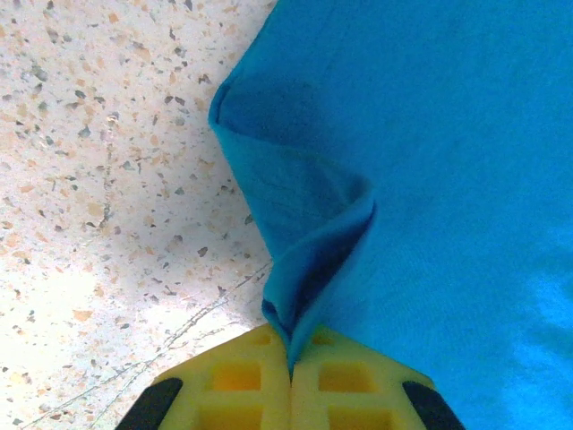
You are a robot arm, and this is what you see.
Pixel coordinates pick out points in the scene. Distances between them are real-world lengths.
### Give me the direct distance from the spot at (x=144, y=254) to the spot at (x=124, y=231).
0.4 in

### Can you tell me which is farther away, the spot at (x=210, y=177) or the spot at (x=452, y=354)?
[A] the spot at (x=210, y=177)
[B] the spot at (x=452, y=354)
[B] the spot at (x=452, y=354)

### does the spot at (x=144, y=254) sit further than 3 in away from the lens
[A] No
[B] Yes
[B] Yes

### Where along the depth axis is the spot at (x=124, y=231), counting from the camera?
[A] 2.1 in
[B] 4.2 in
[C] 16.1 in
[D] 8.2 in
[B] 4.2 in

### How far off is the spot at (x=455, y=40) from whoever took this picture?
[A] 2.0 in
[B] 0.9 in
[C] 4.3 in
[C] 4.3 in

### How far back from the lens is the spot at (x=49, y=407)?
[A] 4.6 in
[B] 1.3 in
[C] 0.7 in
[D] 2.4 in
[A] 4.6 in

